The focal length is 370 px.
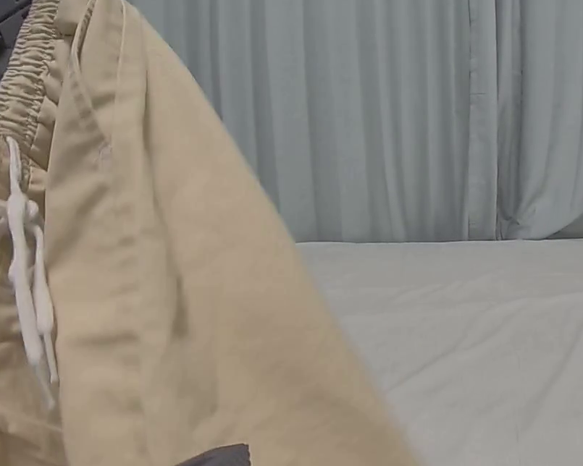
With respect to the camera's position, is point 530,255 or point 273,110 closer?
point 530,255

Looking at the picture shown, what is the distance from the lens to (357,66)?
1.338 metres

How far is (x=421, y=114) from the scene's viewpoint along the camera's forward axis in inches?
51.54

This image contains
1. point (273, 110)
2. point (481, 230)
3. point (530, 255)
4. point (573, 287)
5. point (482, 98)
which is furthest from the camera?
point (273, 110)

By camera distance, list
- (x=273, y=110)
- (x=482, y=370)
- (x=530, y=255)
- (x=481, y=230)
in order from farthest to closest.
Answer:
(x=273, y=110), (x=481, y=230), (x=530, y=255), (x=482, y=370)

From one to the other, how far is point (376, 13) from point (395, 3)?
0.251 feet

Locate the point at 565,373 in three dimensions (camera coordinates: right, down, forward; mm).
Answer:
(427, 229, 467)

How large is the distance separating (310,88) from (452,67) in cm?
53.9

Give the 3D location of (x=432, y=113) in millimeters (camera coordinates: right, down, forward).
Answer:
(497, -453, 1292)

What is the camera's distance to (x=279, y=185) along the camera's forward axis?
5.070ft

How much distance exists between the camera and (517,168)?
122.8cm

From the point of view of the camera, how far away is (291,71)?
4.683ft

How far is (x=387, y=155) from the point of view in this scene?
1369 mm

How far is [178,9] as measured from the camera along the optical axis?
1.492m

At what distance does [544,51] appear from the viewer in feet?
3.471

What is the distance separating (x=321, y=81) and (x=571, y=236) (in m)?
1.134

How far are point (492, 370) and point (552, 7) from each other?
50.71 inches

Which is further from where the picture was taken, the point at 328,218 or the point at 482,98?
the point at 328,218

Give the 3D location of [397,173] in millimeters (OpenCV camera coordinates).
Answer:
(390, -231, 1386)

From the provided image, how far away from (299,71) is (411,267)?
0.865m

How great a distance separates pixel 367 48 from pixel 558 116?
0.747 meters

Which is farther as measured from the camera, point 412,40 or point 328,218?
point 328,218

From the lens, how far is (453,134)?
1.291 meters
